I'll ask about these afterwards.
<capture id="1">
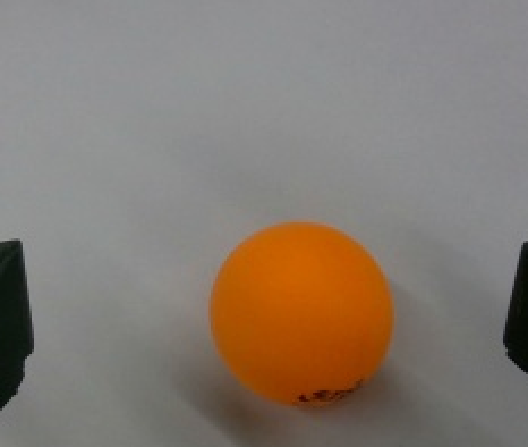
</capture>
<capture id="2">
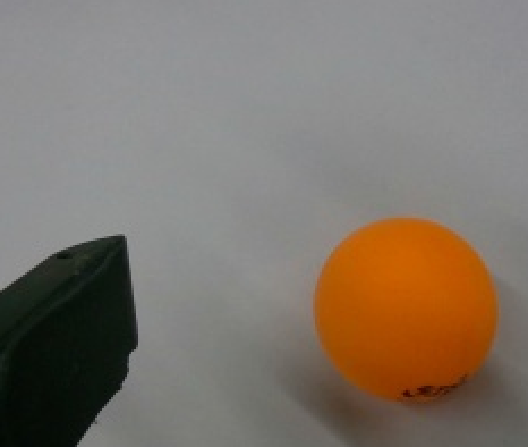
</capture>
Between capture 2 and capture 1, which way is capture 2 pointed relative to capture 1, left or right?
left
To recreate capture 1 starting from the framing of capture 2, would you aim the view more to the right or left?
right
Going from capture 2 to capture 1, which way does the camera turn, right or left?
right
